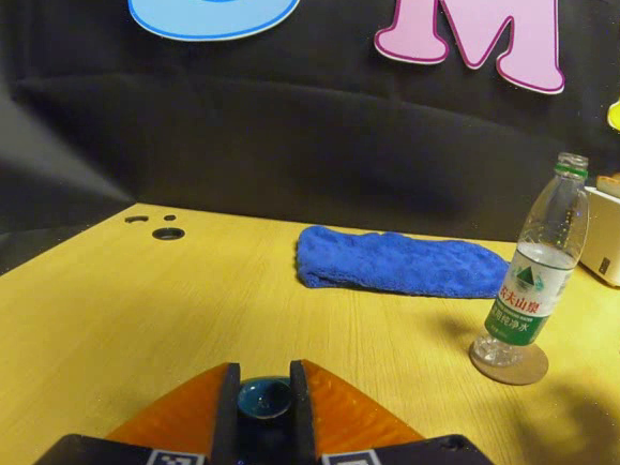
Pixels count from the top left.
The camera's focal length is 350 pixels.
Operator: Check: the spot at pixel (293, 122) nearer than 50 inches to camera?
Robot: yes
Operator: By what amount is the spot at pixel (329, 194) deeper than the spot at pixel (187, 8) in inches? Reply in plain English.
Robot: The gap is 7.6 inches.
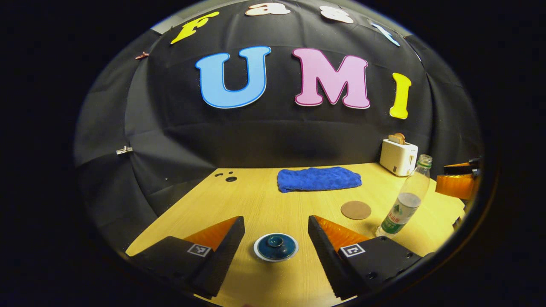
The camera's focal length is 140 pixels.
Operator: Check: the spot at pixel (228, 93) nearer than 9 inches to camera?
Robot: no
